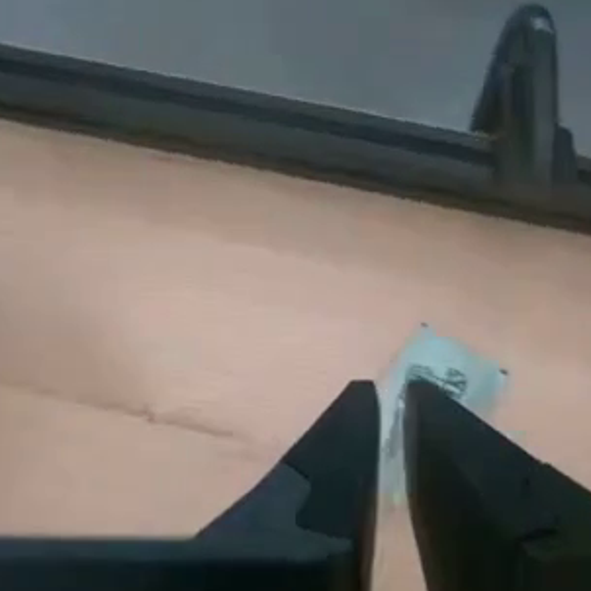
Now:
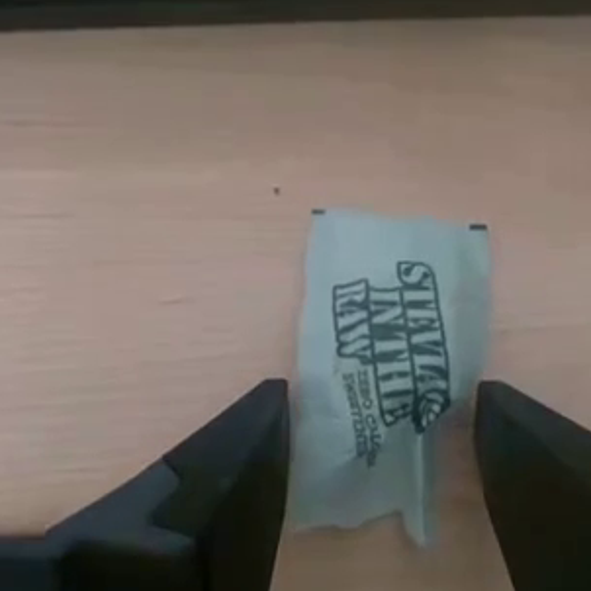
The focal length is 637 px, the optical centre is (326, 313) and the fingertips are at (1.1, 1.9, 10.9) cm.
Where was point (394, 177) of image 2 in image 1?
[465, 314]
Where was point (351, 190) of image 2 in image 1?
[439, 314]
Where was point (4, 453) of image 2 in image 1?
[221, 393]
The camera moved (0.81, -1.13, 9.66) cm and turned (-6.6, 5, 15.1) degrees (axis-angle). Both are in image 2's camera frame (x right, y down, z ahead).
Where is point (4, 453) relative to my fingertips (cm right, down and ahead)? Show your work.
Same point in image 1: (221, 393)
Lens distortion: small
With the camera's turn undone = (221, 393) rotated by (6.6, -5, -15.1) degrees = (180, 353)
Shift in x = 180 - 4 = 176 px
Pixels from centre = 180 - 326 = -146 px
Depth = (focal length * move right - pixels from centre * move ahead) / shift = (637 * 0.81 - (-146) * 9.66) / 176 = (515.97 - (-1410.36)) / 176 = 1926.33 / 176 = 10.9 cm
Right of the camera = (x - centre x) * depth / focal length = (4 - 326) * 10.9 / 637 = -5.5 cm
Down from the camera = (y - centre y) * depth / focal length = (453 - 313) * 10.9 / 637 = 2.4 cm
From the fingertips = (right, down, depth) - fingertips = (-5.5, 2.4, 10.9) - (1.1, 1.9, 10.9) = (-6.6, 0.5, 0.0) cm
Would the fingertips close on that exact spot? no
